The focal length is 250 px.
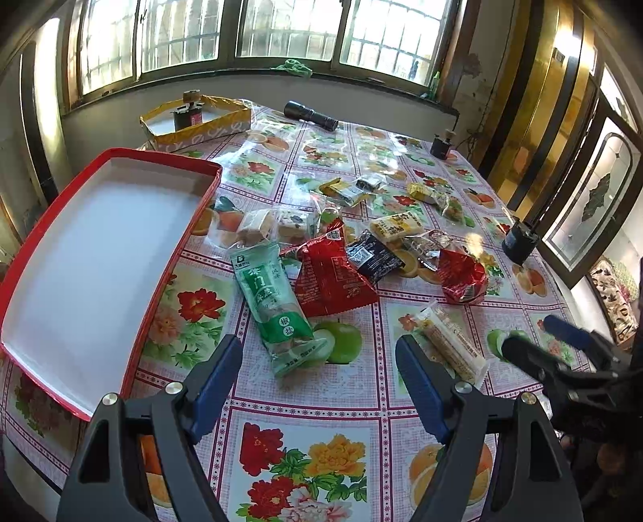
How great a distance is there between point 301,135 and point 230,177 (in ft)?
0.851

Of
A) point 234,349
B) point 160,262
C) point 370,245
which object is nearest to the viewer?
point 234,349

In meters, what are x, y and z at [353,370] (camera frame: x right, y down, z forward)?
(0.029, 0.081, 0.192)

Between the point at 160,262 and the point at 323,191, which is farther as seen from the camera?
the point at 323,191

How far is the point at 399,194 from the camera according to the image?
395 mm

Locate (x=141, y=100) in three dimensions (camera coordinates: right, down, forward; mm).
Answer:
(-1071, -1034, 925)

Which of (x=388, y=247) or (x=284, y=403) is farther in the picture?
(x=388, y=247)

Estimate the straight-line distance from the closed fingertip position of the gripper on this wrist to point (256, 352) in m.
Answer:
0.083

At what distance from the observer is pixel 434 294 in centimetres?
26.0

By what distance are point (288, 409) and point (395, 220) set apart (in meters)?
0.257

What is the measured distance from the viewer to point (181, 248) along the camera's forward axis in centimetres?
19.7

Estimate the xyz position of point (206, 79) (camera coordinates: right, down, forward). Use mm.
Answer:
(-606, -1041, 935)

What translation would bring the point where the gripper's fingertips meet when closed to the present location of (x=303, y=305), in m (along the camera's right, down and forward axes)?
(-0.013, -0.006, 0.081)

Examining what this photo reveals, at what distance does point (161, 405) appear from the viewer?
0.060m

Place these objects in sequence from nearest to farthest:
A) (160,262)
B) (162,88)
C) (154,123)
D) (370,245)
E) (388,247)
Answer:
(160,262), (370,245), (388,247), (154,123), (162,88)

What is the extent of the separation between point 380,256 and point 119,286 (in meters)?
0.260

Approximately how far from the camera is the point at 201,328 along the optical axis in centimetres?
18.8

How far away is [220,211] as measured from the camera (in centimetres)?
27.0

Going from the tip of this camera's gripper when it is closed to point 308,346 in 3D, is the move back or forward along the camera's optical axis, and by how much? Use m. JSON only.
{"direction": "forward", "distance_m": 0.049}

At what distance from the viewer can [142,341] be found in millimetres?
147

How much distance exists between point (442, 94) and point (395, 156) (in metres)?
1.049

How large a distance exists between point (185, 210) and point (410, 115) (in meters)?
1.393

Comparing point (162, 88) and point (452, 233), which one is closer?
point (452, 233)

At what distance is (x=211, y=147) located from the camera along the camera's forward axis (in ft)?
1.121

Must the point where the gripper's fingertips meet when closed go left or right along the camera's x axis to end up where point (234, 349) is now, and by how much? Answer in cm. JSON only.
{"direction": "left", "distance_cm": 3.7}

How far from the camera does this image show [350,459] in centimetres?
13.9

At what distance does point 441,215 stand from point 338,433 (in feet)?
1.199
